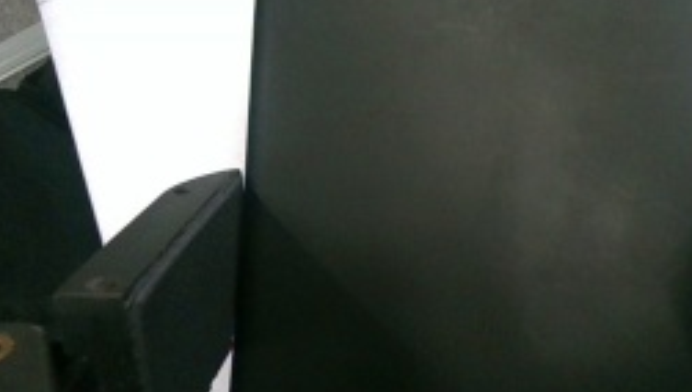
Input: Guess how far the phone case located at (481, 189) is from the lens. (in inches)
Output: 3.1 inches from the camera.
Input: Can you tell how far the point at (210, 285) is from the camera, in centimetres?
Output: The camera is 7.7 centimetres from the point at (210, 285).
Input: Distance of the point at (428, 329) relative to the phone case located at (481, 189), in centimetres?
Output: Straight line: 2.0 centimetres.
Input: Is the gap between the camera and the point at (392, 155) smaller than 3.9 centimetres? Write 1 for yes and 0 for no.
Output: 0
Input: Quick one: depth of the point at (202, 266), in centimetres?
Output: 7.4 centimetres.
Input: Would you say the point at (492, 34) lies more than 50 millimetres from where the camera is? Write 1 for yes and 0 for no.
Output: 1
